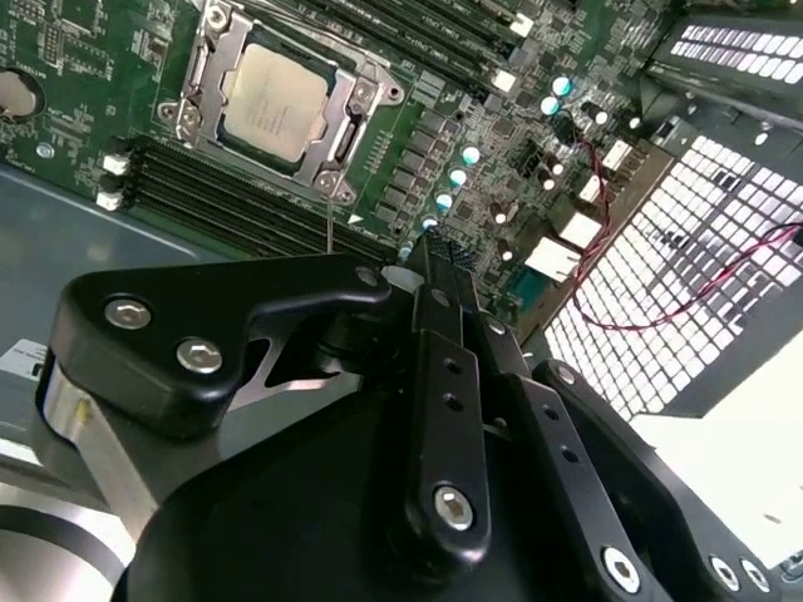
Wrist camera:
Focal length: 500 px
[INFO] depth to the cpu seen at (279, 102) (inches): 8.9
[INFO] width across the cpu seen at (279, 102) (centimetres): 4.7
